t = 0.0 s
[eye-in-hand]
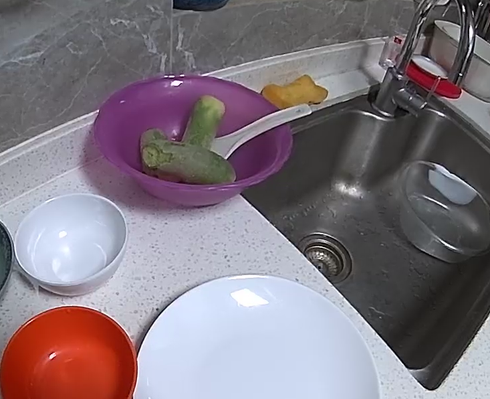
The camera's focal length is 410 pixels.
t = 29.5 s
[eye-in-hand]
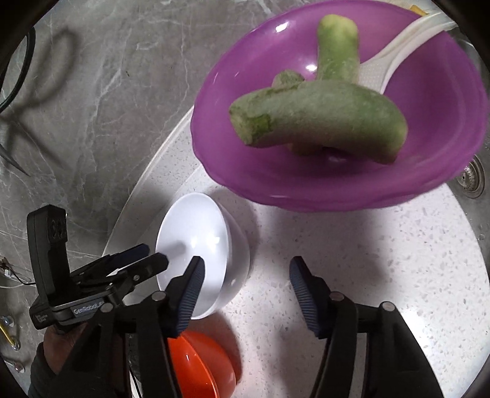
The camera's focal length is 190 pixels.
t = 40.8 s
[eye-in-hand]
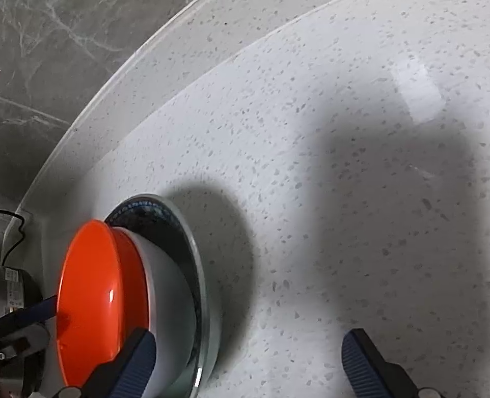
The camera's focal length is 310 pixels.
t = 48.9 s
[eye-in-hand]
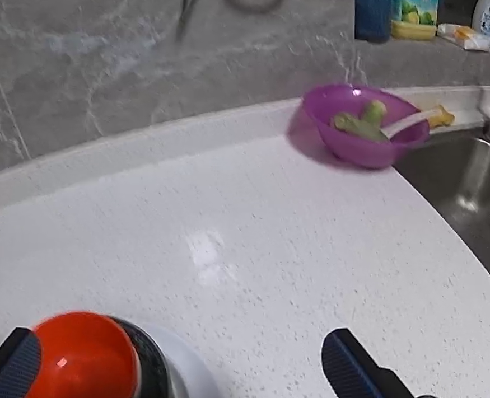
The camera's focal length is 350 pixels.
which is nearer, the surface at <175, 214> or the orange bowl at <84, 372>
orange bowl at <84, 372>

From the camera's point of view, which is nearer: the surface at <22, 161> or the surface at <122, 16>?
surface at <122, 16>

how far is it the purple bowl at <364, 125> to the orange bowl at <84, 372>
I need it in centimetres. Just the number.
50.6

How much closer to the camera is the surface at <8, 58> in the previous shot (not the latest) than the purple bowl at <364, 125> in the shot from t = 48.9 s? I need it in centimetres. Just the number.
29.5

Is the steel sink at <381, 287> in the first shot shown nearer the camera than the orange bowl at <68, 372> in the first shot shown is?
No.

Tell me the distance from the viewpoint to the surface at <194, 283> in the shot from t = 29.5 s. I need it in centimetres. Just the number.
9.5

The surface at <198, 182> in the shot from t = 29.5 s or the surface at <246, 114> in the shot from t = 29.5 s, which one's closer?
surface at <246, 114> in the shot from t = 29.5 s

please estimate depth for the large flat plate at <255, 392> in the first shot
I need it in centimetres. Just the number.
26.7

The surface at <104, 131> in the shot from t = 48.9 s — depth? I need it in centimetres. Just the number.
52.9

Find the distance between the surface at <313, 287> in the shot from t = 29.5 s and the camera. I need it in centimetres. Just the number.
8.2

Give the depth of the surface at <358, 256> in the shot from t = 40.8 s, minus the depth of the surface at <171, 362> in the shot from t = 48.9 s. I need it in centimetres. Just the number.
-14.4

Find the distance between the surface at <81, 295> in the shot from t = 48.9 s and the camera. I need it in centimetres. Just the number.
37.7

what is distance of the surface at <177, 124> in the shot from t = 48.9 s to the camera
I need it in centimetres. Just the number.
56.7

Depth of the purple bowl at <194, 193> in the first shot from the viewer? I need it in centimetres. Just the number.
37.4

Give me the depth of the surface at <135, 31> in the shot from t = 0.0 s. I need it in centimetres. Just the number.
42.0

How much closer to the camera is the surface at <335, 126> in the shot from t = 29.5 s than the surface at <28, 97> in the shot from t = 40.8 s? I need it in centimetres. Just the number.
19.8

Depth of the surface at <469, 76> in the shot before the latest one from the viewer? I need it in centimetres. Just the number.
13.1

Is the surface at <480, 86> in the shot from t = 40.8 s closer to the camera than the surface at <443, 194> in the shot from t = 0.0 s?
Yes.

